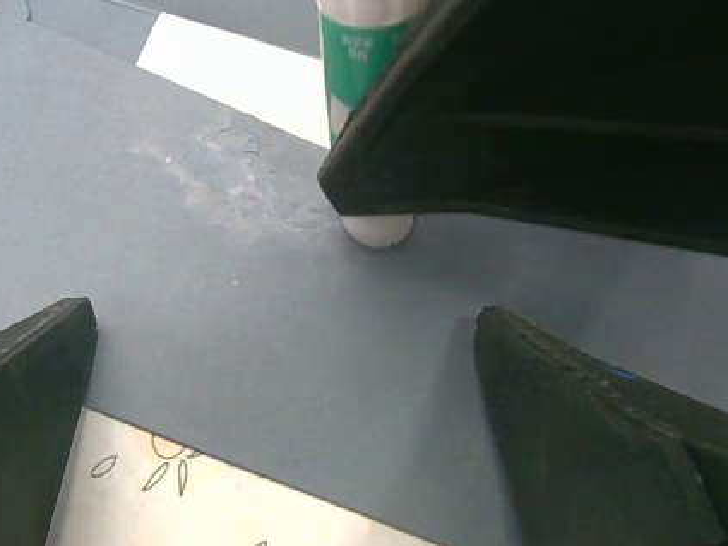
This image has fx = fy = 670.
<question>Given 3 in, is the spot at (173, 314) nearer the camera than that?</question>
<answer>No</answer>
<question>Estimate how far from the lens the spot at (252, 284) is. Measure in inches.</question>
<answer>6.1</answer>
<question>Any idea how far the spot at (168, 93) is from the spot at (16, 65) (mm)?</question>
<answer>45</answer>
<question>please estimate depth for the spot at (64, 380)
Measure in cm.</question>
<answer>12.5</answer>
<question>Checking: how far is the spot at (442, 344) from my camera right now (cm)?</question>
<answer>15.5</answer>
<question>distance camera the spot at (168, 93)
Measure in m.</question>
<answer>0.175</answer>
